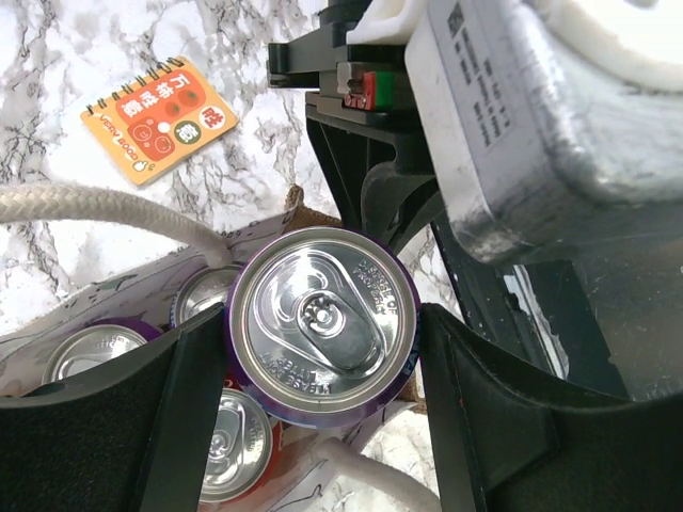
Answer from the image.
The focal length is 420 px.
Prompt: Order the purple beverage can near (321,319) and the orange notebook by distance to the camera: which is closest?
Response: Of the purple beverage can near (321,319) and the orange notebook, nearest the camera position is the purple beverage can.

